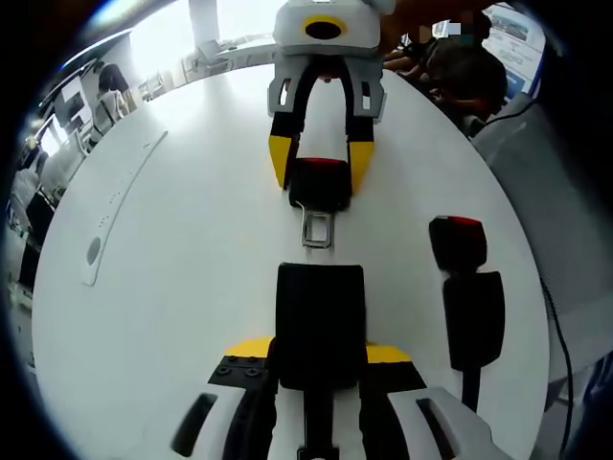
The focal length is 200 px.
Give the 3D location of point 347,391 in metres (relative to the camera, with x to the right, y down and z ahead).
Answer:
(0.022, 0.103, 0.114)

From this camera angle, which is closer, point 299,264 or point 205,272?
point 299,264

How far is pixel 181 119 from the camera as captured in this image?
0.284m

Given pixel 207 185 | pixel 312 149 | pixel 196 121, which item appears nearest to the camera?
pixel 207 185

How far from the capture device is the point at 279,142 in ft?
0.511

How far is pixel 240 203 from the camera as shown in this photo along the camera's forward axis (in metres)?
0.182

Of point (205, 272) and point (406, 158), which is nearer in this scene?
point (205, 272)

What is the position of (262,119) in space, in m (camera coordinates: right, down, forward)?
(-0.080, -0.188, 0.256)

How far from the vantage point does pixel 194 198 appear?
186 millimetres

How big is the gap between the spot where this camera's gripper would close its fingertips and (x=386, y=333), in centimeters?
5.2

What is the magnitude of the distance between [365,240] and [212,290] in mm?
133

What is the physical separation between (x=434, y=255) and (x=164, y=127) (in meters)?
0.500

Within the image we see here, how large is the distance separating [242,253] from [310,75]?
17.0cm

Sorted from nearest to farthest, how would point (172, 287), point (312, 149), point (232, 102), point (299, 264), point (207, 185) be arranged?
point (299, 264), point (172, 287), point (207, 185), point (312, 149), point (232, 102)

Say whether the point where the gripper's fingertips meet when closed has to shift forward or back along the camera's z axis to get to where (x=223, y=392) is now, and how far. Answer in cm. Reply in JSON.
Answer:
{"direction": "back", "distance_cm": 6.4}

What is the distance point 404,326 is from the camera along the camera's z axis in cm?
13.5

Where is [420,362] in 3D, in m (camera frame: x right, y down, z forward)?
(0.080, 0.091, 0.121)

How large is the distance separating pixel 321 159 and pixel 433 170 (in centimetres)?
15.2

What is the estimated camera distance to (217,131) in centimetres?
24.6

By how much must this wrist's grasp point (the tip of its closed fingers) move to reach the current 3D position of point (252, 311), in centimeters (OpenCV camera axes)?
(-5.0, -0.9, 2.3)

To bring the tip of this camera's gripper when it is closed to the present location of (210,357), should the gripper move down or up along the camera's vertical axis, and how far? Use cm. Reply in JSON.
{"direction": "down", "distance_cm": 2.7}

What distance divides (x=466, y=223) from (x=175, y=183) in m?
0.317

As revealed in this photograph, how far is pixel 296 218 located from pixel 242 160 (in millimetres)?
107

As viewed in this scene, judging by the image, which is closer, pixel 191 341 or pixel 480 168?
pixel 191 341

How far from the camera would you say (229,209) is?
17.9cm

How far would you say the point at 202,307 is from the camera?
13.8cm

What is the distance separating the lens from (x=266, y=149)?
22.0 centimetres
